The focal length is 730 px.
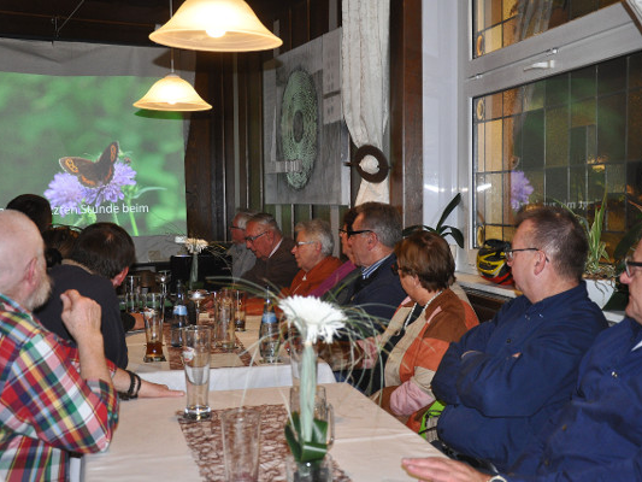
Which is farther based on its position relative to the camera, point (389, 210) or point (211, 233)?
point (211, 233)

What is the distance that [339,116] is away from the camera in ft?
16.7

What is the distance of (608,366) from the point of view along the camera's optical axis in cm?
185

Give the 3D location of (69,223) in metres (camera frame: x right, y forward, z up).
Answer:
(-2.47, 7.17, 0.17)

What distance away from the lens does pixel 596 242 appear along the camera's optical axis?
299cm

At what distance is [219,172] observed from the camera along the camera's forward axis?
780 cm

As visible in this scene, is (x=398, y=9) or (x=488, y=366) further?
(x=398, y=9)

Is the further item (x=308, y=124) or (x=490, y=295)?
(x=308, y=124)

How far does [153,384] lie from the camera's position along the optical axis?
2272mm

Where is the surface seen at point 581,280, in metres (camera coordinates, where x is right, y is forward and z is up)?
(0.82, 2.29, -0.12)

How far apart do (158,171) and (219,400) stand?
5.61m

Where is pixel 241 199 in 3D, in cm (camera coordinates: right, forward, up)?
(-82, 753, 43)

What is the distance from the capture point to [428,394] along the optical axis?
8.74 ft

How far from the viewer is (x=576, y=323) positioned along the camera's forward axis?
213 cm

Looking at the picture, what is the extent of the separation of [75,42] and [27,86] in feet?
2.04

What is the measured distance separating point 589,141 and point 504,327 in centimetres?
132

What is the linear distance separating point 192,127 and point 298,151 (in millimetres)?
2231

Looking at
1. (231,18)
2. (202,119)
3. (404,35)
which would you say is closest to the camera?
(231,18)

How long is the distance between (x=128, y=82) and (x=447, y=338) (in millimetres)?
5618

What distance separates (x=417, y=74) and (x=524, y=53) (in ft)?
2.53

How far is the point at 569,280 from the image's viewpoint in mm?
2244

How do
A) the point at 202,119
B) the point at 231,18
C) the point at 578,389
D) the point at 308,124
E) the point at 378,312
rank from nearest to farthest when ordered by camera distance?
the point at 578,389 → the point at 231,18 → the point at 378,312 → the point at 308,124 → the point at 202,119

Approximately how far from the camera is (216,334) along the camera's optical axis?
311 centimetres
